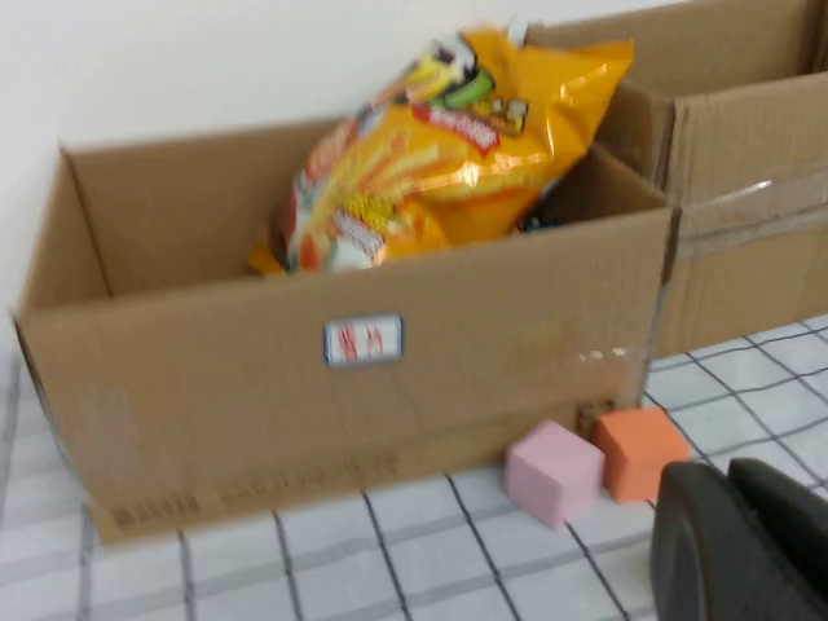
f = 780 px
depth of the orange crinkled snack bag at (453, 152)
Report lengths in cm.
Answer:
43.1
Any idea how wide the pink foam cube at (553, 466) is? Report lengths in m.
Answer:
0.056
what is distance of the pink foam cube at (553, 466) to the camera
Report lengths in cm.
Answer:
40.1
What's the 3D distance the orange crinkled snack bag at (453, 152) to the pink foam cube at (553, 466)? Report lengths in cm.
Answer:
17.8
